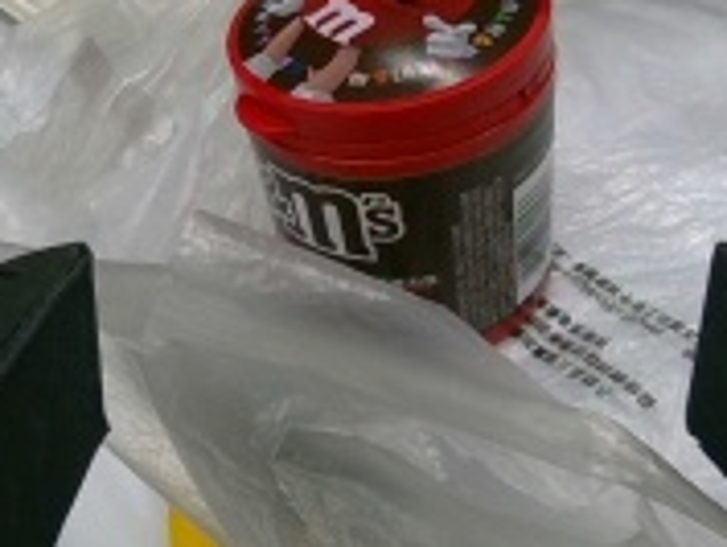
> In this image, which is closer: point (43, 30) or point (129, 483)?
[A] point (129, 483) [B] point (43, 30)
A
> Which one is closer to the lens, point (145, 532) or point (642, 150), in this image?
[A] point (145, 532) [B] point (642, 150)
A
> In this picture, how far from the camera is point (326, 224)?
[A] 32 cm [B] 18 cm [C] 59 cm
B
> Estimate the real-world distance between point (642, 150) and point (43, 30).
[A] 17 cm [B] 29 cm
A
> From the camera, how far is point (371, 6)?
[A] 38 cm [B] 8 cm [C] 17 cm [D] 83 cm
C
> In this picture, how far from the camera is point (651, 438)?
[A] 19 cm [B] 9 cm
A
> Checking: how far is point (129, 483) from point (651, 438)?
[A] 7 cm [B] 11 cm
B
